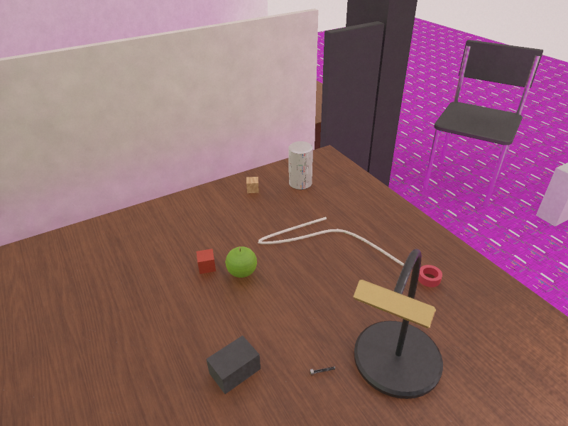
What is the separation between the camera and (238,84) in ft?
4.149

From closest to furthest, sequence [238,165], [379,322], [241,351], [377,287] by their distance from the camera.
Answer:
1. [377,287]
2. [241,351]
3. [379,322]
4. [238,165]

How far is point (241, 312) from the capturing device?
0.875m

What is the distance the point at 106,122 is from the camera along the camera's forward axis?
3.708 ft

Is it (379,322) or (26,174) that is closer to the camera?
(379,322)

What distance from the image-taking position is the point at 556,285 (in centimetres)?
216.7

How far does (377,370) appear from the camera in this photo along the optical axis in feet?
2.452

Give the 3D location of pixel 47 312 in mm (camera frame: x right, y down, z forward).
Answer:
(-483, 204, 884)

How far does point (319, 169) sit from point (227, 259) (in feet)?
1.629

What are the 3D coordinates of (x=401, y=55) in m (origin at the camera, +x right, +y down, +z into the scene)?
(0.622, -0.836, 2.293)

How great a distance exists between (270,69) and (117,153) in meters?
0.502

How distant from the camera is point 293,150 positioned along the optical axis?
115.1cm

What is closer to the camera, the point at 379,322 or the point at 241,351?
the point at 241,351

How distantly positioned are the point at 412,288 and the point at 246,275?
394mm

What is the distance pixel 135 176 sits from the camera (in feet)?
4.109

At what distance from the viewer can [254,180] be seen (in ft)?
3.942

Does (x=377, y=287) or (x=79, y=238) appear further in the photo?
(x=79, y=238)

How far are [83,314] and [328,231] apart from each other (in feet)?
1.876

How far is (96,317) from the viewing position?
2.865 ft

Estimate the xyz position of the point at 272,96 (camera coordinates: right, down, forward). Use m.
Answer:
(-0.036, -0.360, 1.343)

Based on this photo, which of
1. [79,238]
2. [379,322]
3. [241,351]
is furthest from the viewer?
[79,238]

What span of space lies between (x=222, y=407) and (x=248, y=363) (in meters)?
0.082

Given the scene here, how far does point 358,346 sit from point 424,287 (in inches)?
8.96
